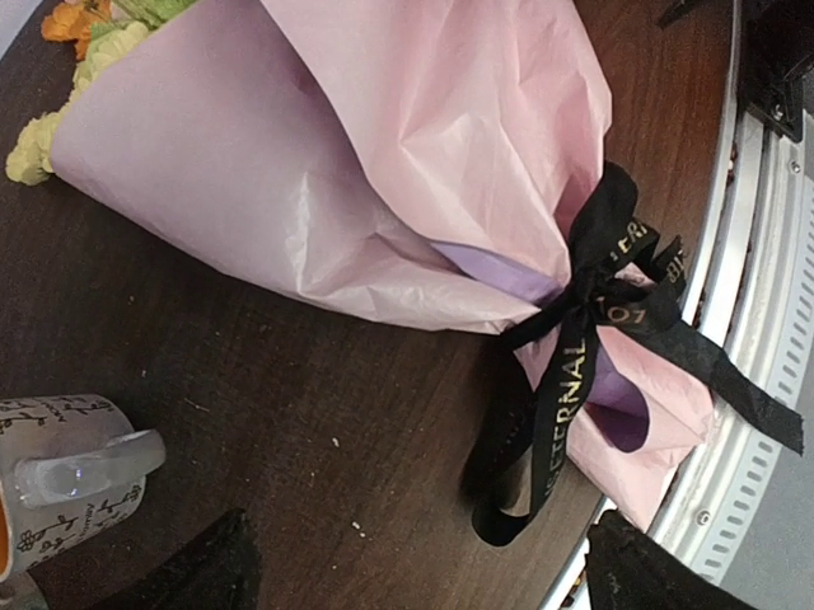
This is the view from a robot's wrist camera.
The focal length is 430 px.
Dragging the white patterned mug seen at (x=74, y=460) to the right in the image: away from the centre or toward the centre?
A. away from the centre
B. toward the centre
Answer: B. toward the centre
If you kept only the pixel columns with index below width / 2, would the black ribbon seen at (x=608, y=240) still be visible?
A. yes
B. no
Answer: B. no
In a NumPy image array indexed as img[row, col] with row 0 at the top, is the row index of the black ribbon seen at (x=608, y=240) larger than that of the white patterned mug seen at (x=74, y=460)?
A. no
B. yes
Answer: A. no
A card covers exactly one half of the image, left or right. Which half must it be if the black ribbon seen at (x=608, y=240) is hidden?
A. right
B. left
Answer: A. right
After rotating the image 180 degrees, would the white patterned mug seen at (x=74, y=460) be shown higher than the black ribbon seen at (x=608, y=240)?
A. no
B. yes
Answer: B. yes
